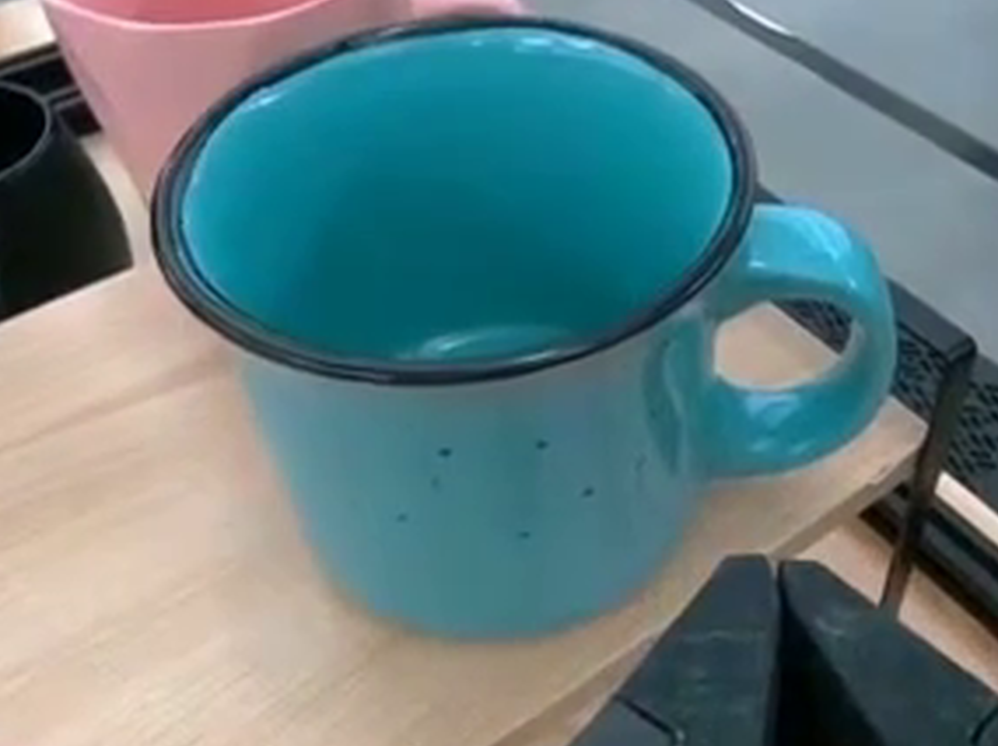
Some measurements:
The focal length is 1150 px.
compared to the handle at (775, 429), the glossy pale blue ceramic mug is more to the left in this shot.
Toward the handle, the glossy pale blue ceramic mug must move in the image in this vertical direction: down.
